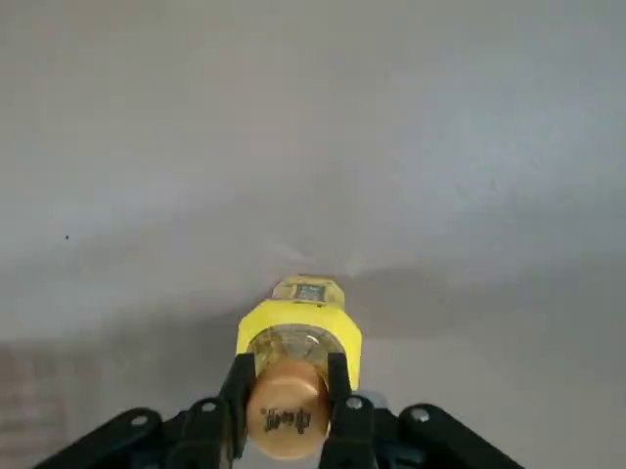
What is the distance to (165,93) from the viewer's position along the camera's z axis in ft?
1.173

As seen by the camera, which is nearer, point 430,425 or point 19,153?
point 430,425

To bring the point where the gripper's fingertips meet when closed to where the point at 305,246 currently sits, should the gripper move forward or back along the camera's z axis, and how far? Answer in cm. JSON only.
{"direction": "forward", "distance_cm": 19.1}

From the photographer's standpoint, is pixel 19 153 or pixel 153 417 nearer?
pixel 153 417

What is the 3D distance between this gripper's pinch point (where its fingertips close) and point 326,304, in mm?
60

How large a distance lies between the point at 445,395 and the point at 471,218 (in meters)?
0.160

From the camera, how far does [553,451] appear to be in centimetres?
32.8

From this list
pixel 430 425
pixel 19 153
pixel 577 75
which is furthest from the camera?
pixel 19 153

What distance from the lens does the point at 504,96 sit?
336 millimetres

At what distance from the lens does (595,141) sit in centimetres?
32.9

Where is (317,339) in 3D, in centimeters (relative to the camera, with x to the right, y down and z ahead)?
(0.1, 4.5, 16.3)

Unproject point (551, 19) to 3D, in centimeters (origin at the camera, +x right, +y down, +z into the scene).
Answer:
(21.0, -19.3, 33.3)

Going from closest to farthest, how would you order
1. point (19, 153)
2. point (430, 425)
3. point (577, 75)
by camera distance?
1. point (430, 425)
2. point (577, 75)
3. point (19, 153)

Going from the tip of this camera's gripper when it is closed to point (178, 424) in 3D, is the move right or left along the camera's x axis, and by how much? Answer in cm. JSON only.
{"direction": "left", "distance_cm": 3.0}

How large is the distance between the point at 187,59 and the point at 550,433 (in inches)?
18.62

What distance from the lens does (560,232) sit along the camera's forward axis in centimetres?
33.1

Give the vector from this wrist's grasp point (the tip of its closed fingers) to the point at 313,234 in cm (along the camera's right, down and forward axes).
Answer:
(0.8, -5.7, 19.0)

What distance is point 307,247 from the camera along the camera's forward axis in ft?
1.136

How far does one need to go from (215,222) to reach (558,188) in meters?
0.309

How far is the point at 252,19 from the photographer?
1.156 feet

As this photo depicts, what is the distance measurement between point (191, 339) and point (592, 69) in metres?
0.435

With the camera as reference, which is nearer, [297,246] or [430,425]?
[430,425]

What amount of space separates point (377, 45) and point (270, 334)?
0.292m

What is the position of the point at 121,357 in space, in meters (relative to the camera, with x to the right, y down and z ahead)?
(-0.185, 0.117, 0.362)

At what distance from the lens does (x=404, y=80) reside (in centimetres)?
34.3

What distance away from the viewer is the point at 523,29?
335mm

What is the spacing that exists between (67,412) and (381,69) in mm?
445
